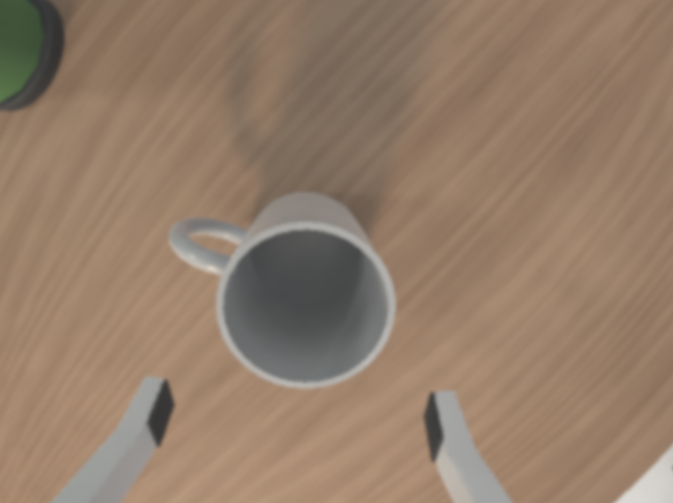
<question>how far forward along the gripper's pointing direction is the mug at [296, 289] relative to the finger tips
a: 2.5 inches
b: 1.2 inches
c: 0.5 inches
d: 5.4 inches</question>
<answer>d</answer>
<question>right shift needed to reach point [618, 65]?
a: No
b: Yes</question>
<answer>b</answer>
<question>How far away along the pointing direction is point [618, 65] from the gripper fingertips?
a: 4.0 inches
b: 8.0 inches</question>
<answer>b</answer>
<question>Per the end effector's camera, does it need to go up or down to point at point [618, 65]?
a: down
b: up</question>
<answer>b</answer>
